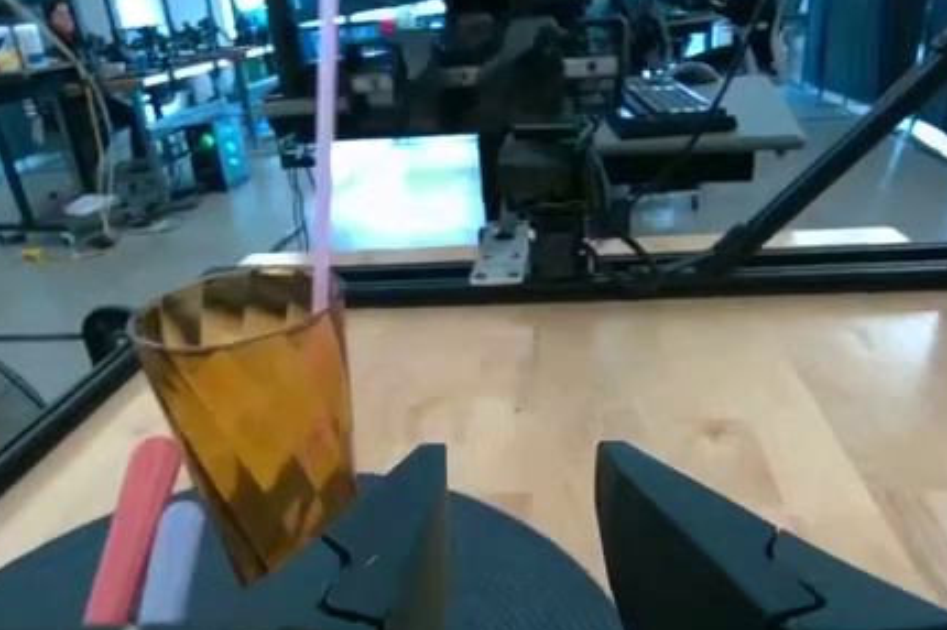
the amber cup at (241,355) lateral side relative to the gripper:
left
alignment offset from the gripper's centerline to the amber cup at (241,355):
left by 0.09 m, then down by 0.04 m
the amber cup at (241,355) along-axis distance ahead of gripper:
0.16 m
